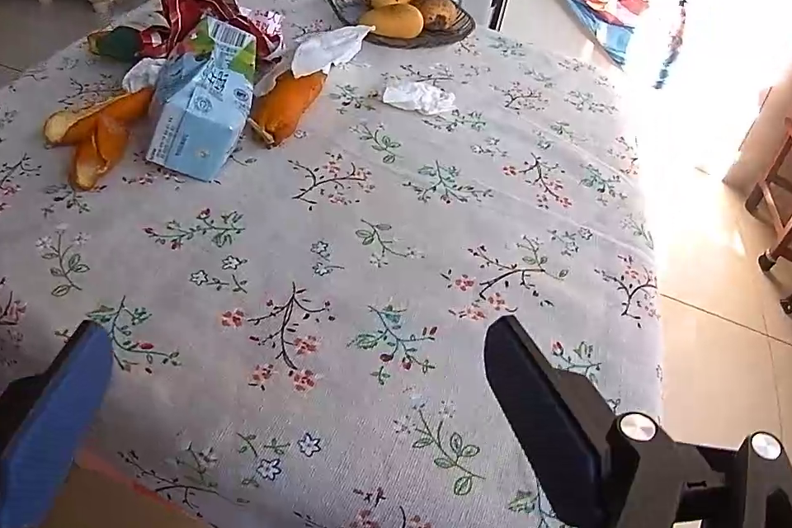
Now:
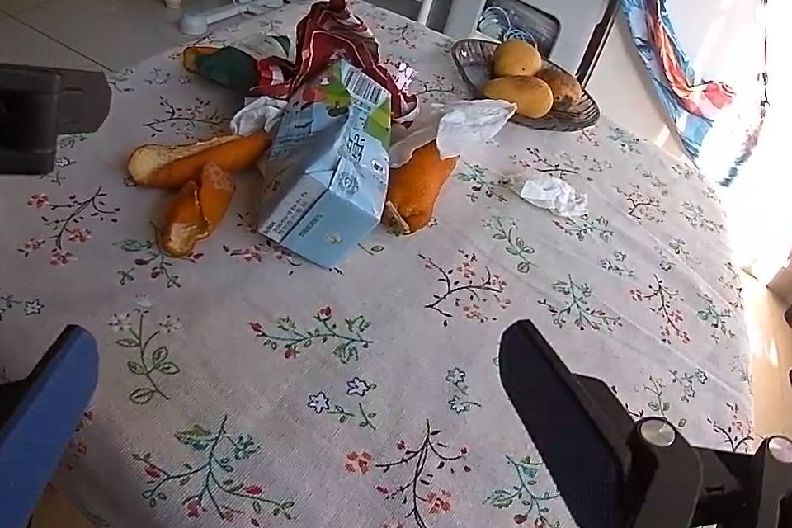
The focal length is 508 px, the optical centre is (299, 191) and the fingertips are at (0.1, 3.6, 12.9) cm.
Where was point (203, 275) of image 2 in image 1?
[107, 200]
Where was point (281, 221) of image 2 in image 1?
[160, 146]
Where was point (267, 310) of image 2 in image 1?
[158, 217]
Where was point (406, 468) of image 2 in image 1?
[274, 320]
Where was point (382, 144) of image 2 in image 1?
[246, 77]
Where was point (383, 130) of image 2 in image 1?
[247, 66]
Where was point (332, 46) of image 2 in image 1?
[198, 7]
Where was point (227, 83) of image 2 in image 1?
[122, 57]
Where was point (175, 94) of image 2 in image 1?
[83, 74]
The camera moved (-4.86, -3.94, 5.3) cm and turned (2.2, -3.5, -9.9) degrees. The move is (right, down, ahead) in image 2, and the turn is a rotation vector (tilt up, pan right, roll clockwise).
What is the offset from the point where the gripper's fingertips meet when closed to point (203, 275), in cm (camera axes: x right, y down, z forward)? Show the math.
Match in image 1: (107, 200)
Lens distortion: small
Corrected for the turn = (107, 200) rotated by (-2.2, 3.5, 9.9) degrees = (141, 189)
Parallax in y = 189 - 275 = -86 px
Pixels from centre = 189 - 191 = -2 px
Depth = (focal length * move down - pixels from centre * move ahead) / parallax = (508 * (-3.94) - (-2) * 5.3) / (-86) = (-2001.52 - (-10.6)) / (-86) = -1990.92 / (-86) = 23.2 cm
Right of the camera = (x - centre x) * depth / focal length = (203 - 299) * 23.2 / 508 = -4.4 cm
Down from the camera = (y - centre y) * depth / focal length = (275 - 191) * 23.2 / 508 = 3.8 cm
Offset = (right, down, depth) - fingertips = (-4.4, 3.8, 23.2) - (0.1, 3.6, 12.9) = (-4.5, 0.2, 10.3) cm
Would the fingertips close on that exact spot? no
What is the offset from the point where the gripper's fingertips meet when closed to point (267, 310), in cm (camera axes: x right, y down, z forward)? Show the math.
Match in image 1: (158, 217)
Lens distortion: small
Corrected for the turn = (158, 217) rotated by (-2.2, 3.5, 9.9) degrees = (187, 214)
Parallax in y = 214 - 310 = -96 px
Pixels from centre = 214 - 191 = 23 px
Depth = (focal length * move down - pixels from centre * move ahead) / parallax = (508 * (-3.94) - 23 * 5.3) / (-96) = (-2001.52 - 121.9) / (-96) = -2123.42 / (-96) = 22.1 cm
Right of the camera = (x - centre x) * depth / focal length = (267 - 299) * 22.1 / 508 = -1.4 cm
Down from the camera = (y - centre y) * depth / focal length = (310 - 191) * 22.1 / 508 = 5.2 cm
Offset = (right, down, depth) - fingertips = (-1.4, 5.2, 22.1) - (0.1, 3.6, 12.9) = (-1.5, 1.6, 9.2) cm
Would the fingertips close on that exact spot? no
